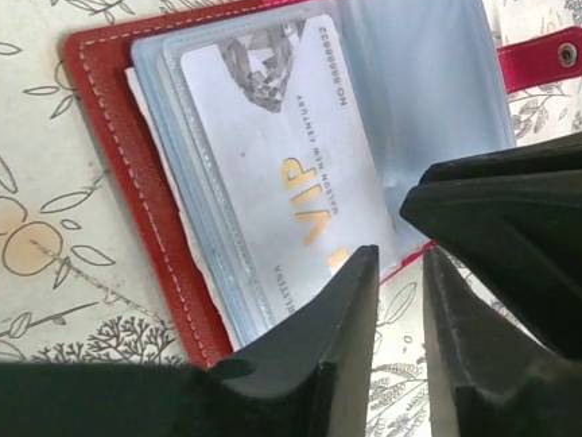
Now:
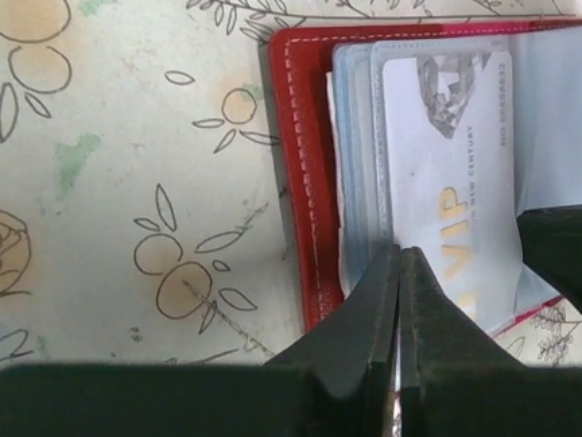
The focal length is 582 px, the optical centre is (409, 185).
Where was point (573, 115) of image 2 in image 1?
[442, 67]
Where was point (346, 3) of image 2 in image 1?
out of view
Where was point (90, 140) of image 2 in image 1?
out of view
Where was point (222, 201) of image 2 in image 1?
[65, 164]
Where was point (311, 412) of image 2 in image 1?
on the gripper
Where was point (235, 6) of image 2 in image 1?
out of view
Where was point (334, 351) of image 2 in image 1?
on the gripper
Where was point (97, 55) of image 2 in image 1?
out of view
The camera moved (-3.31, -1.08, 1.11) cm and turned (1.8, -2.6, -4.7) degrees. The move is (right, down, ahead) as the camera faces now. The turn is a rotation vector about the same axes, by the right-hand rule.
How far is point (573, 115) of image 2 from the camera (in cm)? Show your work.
Same point in image 1: (442, 67)
Lens distortion: small
With the camera's turn undone = (442, 67) rotated by (-1.8, 2.6, 4.7) degrees = (477, 90)
Parallax in x = 477 - 573 = -96 px
Pixels from centre = 477 - 409 = 68 px
Depth = (focal length × move right - pixels from centre × move ahead) / parallax = (582 × (-3.31) - 68 × 1.11) / (-96) = (-1926.42 - 75.48) / (-96) = -2001.9 / (-96) = 20.9 cm
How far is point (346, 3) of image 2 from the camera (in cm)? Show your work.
Same point in image 1: out of view, so can't triangulate
Estimated depth ≈ 14.9 cm
